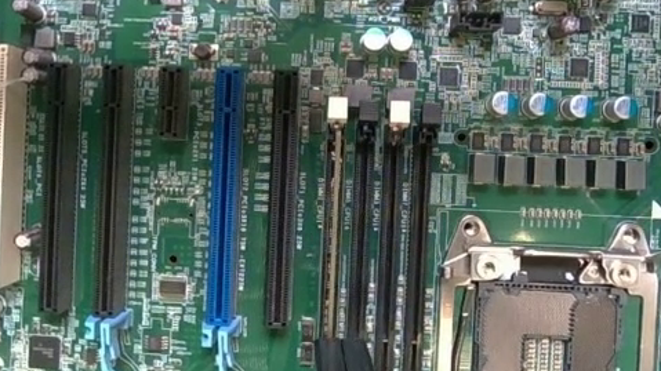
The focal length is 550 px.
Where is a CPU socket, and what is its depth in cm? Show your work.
Location: (549, 345)
Opposite edges: (439, 329), (656, 339)
Apparent span = sqrt((656 - 439)^2 + (339 - 329)^2) = 217 px
Physical span: about 7.7 cm
Depth = focal length * physical span / apparent span = 550 * 7.7 / 217 = 19.5 cm
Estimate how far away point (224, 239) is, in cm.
19.4
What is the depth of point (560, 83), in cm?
19.4
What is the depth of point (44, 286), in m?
0.193
